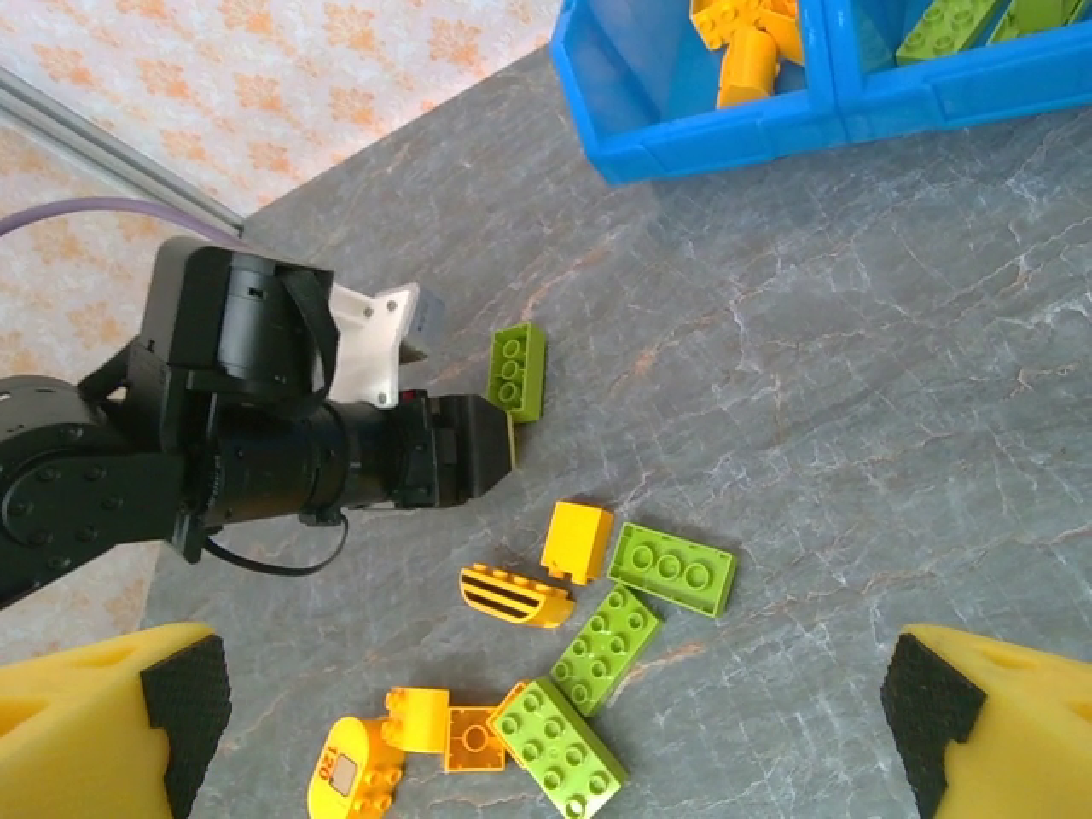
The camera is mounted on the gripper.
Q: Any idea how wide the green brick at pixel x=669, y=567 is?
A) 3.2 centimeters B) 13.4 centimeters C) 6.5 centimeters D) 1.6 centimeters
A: A)
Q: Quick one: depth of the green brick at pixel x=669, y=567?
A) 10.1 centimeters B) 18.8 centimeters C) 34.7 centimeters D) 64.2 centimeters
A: C)
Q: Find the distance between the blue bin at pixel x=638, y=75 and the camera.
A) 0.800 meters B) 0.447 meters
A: B)
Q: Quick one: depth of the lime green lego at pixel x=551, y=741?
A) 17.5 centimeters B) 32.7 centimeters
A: B)
